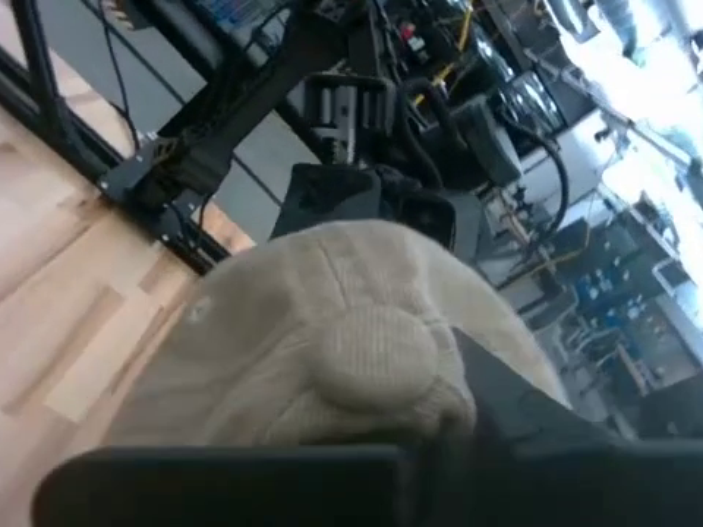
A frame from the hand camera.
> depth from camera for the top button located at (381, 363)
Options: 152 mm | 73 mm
73 mm
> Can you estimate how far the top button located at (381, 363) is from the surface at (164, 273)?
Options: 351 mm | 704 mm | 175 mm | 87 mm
704 mm
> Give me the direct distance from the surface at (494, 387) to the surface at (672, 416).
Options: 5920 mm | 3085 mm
3085 mm
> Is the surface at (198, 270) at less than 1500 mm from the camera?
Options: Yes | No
Yes
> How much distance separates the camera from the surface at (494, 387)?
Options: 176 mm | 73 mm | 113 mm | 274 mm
73 mm
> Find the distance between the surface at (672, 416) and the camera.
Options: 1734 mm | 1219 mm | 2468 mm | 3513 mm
2468 mm
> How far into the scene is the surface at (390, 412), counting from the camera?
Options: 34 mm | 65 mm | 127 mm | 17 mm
65 mm
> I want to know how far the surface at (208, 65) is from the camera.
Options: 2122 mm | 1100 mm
1100 mm
